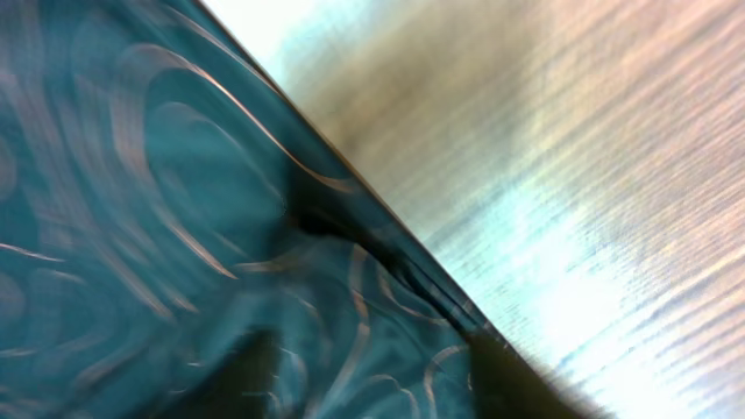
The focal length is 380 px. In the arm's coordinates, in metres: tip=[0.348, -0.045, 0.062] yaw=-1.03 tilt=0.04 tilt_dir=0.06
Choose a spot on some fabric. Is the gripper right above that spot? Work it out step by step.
Fabric: pixel (205, 249)
Where the gripper would land: (366, 230)
Error right in the picture ≈ -0.069 m
Error up in the picture ≈ -0.010 m
Picture right, in the arm's axes = (cos(yaw), sin(yaw)) = (cos(-1.03), sin(-1.03)) = (0.515, -0.857)
Picture up, in the arm's axes = (-sin(yaw), cos(yaw)) = (0.857, 0.515)
Move = error right * picture right + error up * picture up = -0.069 * (0.515, -0.857) + (-0.010) * (0.857, 0.515) = (-0.044, 0.054) m
Goal = tip + move = (0.348, -0.045) + (-0.044, 0.054) = (0.304, 0.009) m
Length of the move = sqrt((-0.044)^2 + 0.054^2) = 0.070 m
Lined up (within 0.02 m)? 0.070 >= 0.02, so no
